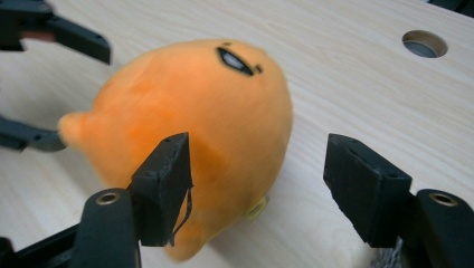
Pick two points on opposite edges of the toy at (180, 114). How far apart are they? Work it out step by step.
Actual size ≈ 10.5 cm
Opposite edges: (134, 60), (256, 203)
Size in the image = sqrt((256 - 134)^2 + (203 - 60)^2) = 188 px
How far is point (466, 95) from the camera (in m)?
0.251
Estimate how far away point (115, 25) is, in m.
0.328
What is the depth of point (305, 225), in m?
0.192
